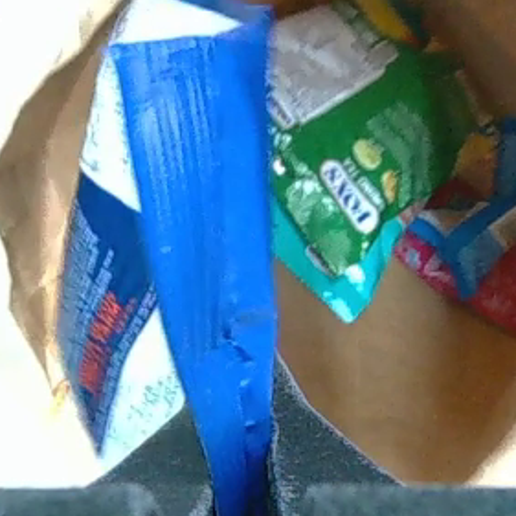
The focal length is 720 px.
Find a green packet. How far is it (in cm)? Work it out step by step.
Pixel: (373, 114)
Opposite edges: (296, 15), (413, 202)
Size in the image = √((413 − 296)² + (202 − 15)²) = 221 px
Real size ≈ 12.1 cm
Distance from the camera = focal length × real size / size in the image = 720 × 12.1 / 221 = 39.4 cm
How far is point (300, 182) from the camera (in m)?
0.378
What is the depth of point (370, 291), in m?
0.402
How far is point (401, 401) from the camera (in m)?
0.391
